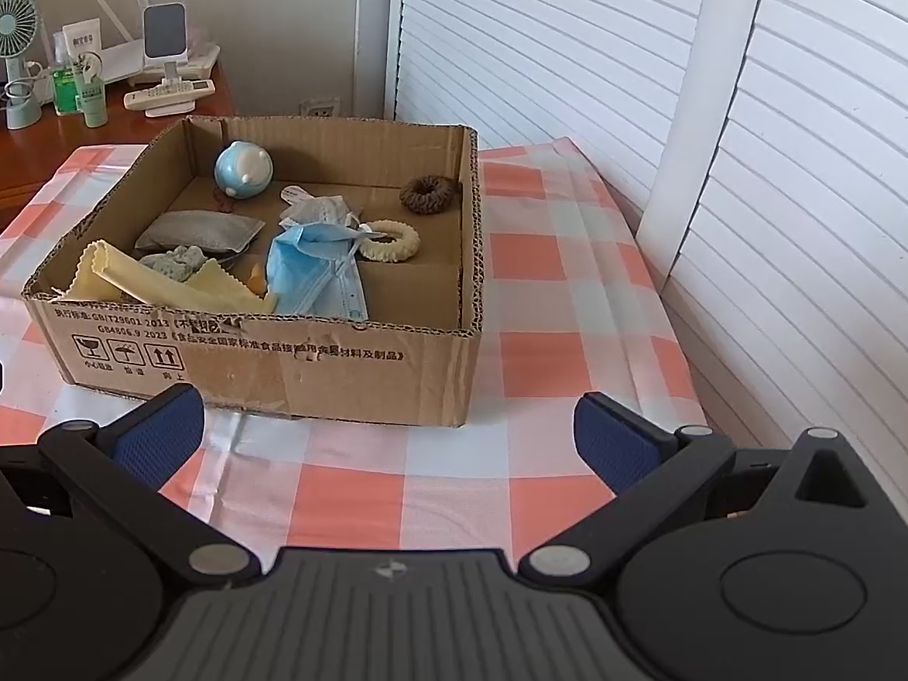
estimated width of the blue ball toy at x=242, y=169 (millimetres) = 47
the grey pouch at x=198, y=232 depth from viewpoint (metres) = 0.382
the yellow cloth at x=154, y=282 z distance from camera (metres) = 0.270
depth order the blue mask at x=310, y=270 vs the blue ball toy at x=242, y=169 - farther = blue ball toy
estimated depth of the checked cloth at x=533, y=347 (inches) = 14.3
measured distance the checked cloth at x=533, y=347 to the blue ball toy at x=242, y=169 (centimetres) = 25.5
